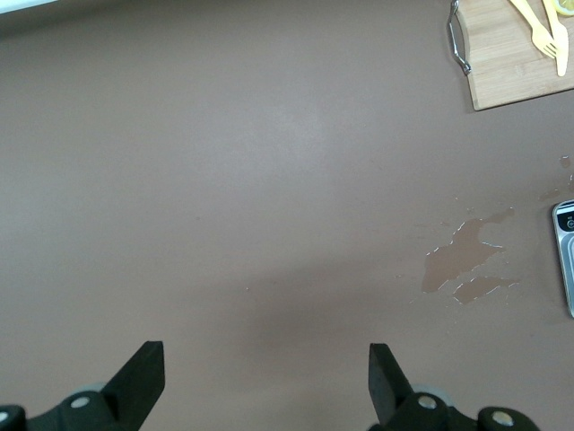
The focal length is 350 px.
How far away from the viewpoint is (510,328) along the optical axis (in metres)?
0.59

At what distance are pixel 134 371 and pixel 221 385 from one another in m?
0.54

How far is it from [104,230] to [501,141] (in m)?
0.68

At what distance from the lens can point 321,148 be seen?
0.57 metres

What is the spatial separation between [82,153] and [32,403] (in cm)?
45.4

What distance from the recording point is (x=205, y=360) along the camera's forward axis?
0.61 metres

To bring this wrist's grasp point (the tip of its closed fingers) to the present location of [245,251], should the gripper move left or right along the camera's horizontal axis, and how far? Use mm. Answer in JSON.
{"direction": "left", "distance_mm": 65}

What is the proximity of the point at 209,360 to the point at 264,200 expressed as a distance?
0.30 m

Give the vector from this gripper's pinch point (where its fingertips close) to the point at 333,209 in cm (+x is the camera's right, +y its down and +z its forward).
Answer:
(8.3, -7.9, 41.8)

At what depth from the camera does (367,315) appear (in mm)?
596

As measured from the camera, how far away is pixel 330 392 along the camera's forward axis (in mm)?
608

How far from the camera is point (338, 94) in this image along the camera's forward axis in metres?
0.57

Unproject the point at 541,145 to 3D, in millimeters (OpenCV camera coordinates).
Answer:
(415, -123, 568)

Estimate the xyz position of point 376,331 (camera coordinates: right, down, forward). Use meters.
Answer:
(0.149, 0.194, 0.598)

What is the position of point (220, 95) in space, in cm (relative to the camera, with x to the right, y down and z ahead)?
(-11.4, -20.3, 56.8)

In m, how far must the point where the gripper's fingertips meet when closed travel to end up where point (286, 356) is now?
0.47

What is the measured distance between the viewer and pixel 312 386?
608 millimetres

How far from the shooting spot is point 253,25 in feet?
1.83

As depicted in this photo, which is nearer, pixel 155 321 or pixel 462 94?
pixel 462 94

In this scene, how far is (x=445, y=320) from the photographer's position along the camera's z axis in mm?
595

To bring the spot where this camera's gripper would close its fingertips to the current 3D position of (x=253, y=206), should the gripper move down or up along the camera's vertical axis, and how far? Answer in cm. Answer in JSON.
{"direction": "up", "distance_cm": 8.5}

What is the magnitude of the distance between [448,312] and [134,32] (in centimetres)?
70.2

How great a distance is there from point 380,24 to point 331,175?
254 millimetres

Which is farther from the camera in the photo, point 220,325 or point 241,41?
point 220,325
